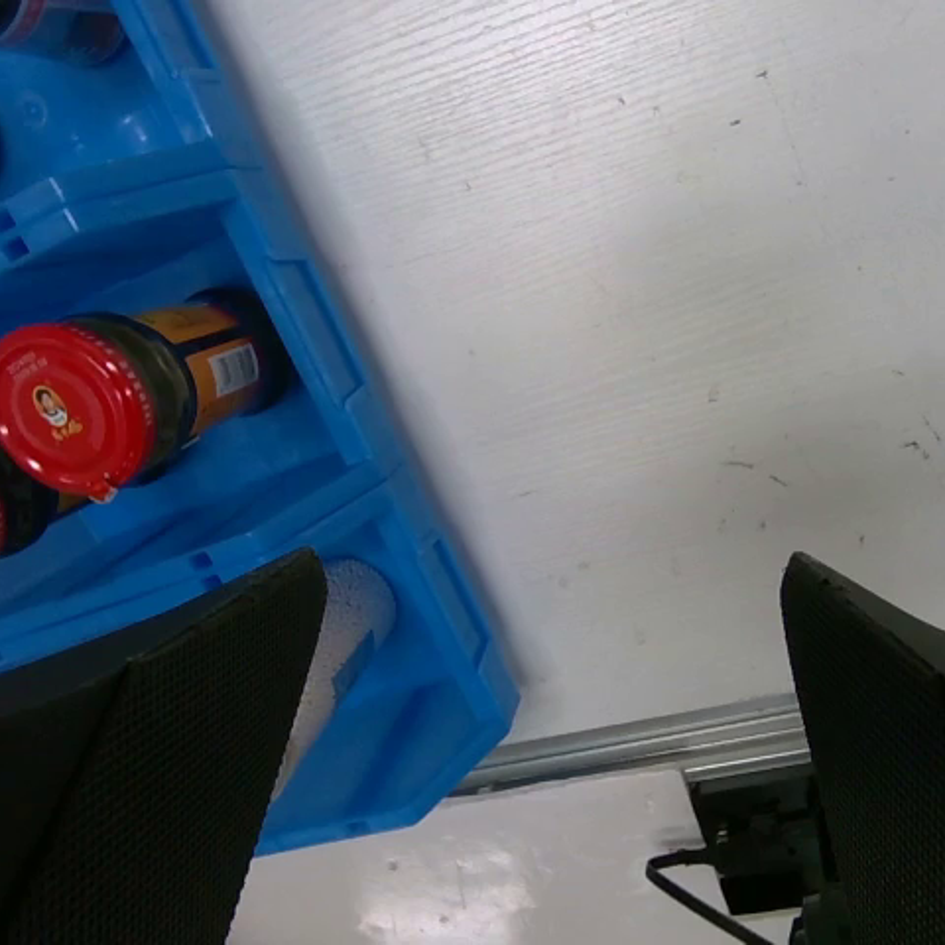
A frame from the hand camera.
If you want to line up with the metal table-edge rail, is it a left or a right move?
right
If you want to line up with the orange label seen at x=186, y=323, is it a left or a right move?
left
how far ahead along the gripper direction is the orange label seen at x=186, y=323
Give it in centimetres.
18.0
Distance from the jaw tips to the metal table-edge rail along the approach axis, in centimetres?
9.2
